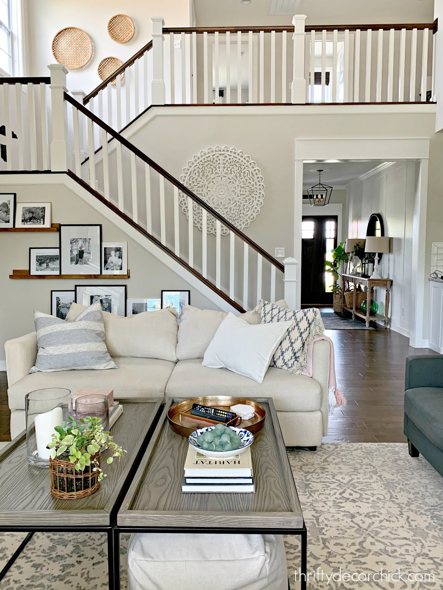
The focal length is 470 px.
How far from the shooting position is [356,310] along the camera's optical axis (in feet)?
27.6

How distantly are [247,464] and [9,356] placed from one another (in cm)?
192

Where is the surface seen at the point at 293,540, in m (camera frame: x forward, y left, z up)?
(2.02, -0.31, -1.05)

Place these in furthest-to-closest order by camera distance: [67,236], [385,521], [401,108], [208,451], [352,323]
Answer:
[352,323], [401,108], [67,236], [385,521], [208,451]

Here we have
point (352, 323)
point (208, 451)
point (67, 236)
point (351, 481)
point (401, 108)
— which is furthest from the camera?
point (352, 323)

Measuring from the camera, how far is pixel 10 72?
6375mm

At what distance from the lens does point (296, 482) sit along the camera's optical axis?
251cm

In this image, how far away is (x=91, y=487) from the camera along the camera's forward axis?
157cm

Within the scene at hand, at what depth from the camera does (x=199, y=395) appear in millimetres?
2842

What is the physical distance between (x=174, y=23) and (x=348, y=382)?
17.8 ft

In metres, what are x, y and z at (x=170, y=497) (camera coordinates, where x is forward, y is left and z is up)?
(1.54, 0.17, -0.66)

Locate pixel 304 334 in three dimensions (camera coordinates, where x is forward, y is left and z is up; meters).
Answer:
(2.97, -0.52, -0.25)

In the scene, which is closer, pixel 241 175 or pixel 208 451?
pixel 208 451

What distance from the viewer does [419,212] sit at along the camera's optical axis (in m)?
5.80

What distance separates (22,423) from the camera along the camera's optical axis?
2.81m

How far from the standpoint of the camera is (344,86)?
570 cm

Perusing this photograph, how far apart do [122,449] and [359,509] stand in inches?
48.7

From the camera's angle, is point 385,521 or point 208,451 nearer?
point 208,451

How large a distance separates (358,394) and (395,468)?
1.43m

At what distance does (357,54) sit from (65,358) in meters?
4.67

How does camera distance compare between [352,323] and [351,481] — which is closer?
[351,481]

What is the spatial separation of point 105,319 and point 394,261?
551cm

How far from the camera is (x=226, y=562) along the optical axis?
4.81ft
